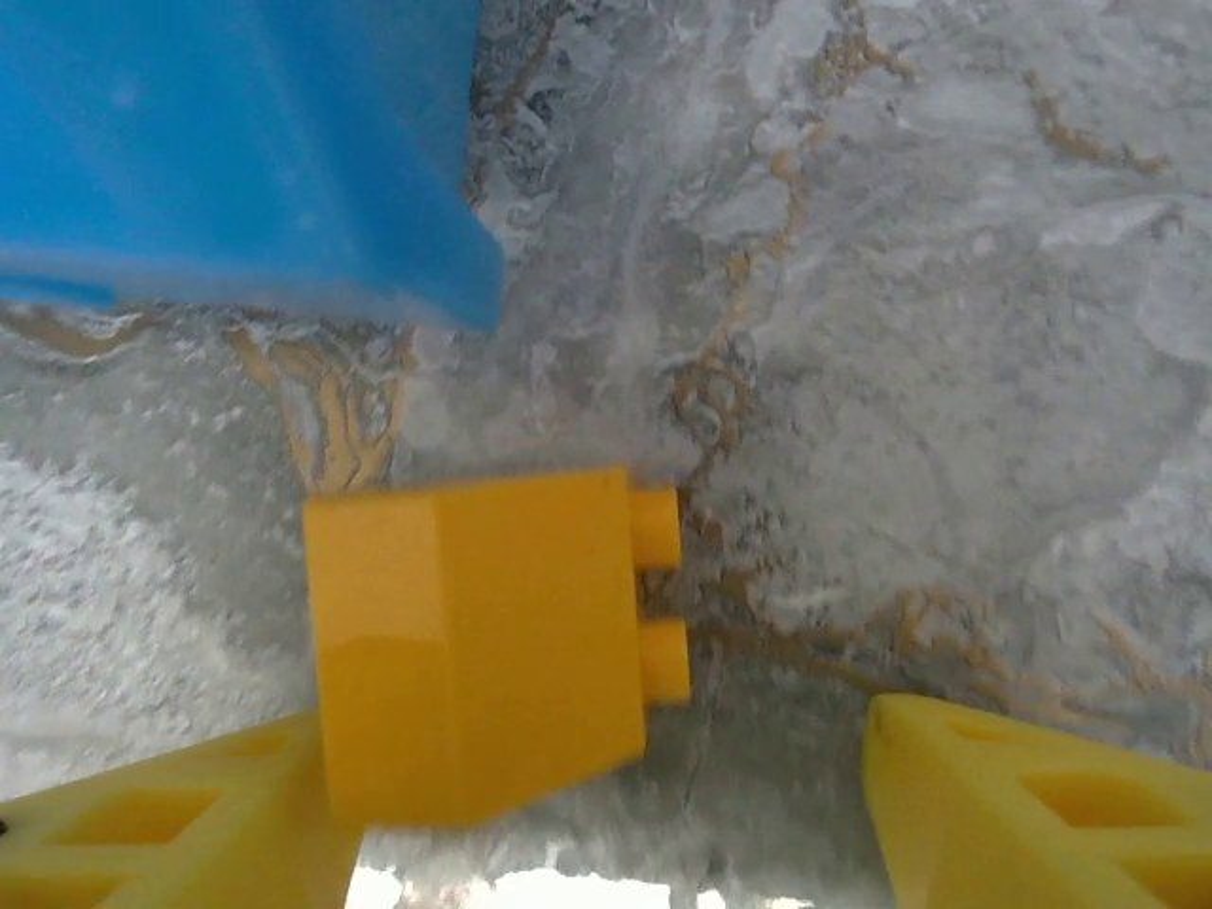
Q1. Need depth of the blue bin @ (300,180) from the camera.
A1. Approximately 38 millimeters.

Q2. How far back from the lens is the orange lego @ (489,661)?
A2. Its depth is about 70 millimeters.

Q3. What would you say the width of the orange lego @ (489,661) is?
A3. It's about 39 millimeters across.

